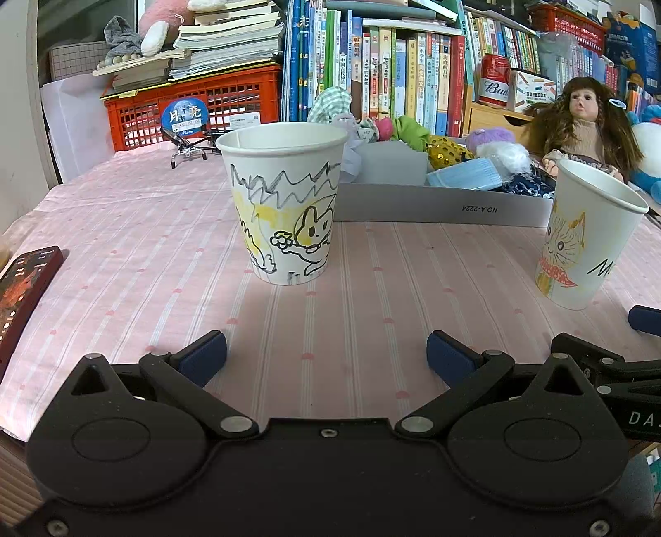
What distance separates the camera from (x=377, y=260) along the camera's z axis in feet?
0.70

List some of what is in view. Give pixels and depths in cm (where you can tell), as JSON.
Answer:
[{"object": "dark remote", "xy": [20, 289]}, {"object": "red crate", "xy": [198, 111], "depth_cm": 50.1}, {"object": "drawn rabbit", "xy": [313, 233], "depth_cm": 17.8}, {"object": "shallow grey box", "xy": [437, 206], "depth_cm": 24.8}, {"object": "blue face mask", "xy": [464, 176], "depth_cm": 27.7}]

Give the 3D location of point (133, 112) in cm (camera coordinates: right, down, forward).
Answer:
(-40.1, -30.3, 48.6)

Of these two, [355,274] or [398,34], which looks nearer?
[355,274]

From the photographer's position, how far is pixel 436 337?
132 mm

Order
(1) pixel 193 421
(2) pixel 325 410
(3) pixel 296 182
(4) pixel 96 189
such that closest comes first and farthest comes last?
(1) pixel 193 421
(2) pixel 325 410
(3) pixel 296 182
(4) pixel 96 189

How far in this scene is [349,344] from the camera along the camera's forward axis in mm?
156

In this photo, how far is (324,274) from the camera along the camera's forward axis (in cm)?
20.2

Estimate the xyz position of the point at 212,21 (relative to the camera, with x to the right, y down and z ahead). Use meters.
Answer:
(-0.221, -0.454, 0.423)

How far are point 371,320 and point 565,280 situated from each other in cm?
13.9

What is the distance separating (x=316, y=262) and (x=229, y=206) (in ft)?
0.46

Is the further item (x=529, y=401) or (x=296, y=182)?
(x=296, y=182)

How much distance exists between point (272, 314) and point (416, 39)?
0.60 meters

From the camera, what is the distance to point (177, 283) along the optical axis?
192mm

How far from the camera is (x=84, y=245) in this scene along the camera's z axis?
23.2 centimetres

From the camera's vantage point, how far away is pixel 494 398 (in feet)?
0.24

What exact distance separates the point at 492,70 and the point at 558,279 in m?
0.52

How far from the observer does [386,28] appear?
18.18 inches
